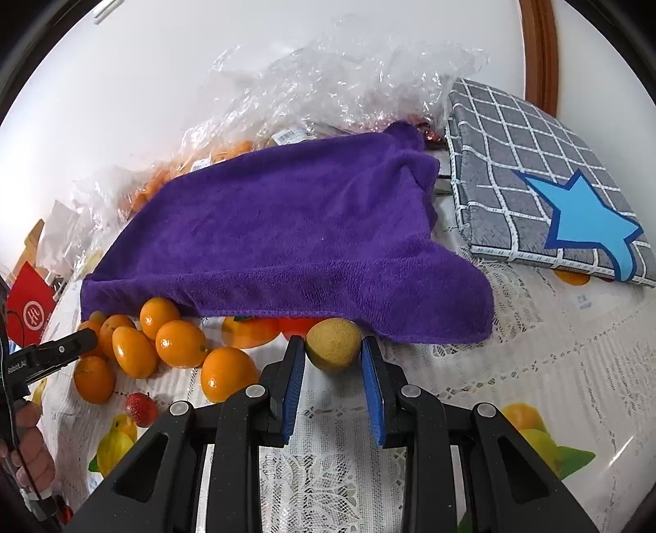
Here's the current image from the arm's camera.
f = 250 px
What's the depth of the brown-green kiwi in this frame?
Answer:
Approx. 4.4 inches
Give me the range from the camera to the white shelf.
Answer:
No white shelf visible
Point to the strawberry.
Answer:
column 142, row 408
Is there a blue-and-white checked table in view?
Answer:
No
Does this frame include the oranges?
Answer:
Yes
